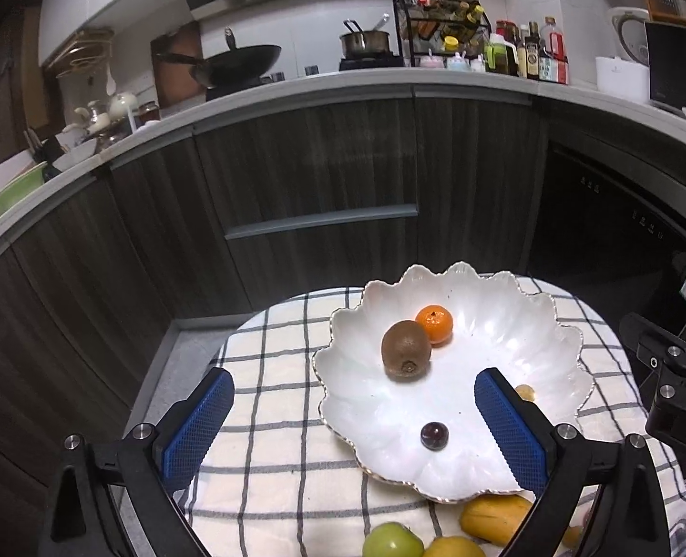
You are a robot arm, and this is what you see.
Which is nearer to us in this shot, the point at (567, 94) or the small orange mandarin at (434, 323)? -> The small orange mandarin at (434, 323)
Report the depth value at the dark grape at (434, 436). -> Around 23.3 centimetres
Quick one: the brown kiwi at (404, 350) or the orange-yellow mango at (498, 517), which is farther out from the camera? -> The brown kiwi
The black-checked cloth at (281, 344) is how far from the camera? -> Around 38.9 centimetres
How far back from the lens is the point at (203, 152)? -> Around 69.0 centimetres
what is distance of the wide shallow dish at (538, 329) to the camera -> Around 28.9 centimetres
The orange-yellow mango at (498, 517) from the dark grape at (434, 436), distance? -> Around 10.3 centimetres
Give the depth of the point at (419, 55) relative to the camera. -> Around 78.1 centimetres
